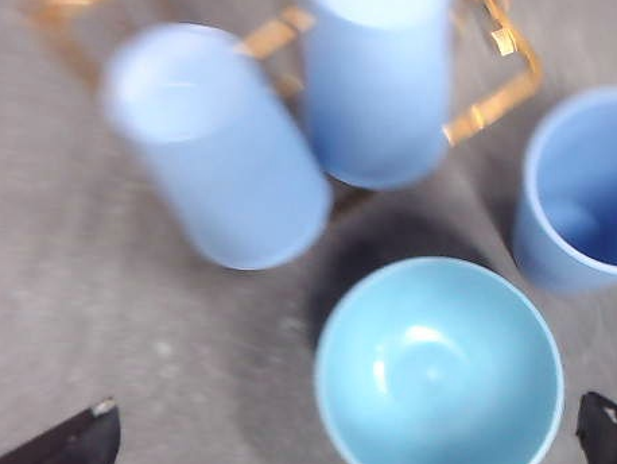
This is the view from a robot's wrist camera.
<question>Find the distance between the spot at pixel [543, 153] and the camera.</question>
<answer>28.1 centimetres.</answer>
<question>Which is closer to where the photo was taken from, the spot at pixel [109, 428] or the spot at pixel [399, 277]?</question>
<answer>The spot at pixel [109, 428].</answer>
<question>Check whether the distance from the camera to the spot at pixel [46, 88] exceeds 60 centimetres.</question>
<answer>No.</answer>
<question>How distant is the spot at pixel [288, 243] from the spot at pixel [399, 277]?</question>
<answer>6.1 centimetres.</answer>
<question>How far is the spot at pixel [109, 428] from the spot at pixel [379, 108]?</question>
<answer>20.3 centimetres.</answer>
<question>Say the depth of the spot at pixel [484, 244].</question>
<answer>36.5 centimetres.</answer>
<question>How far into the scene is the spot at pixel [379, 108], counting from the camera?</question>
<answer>28.4 centimetres.</answer>
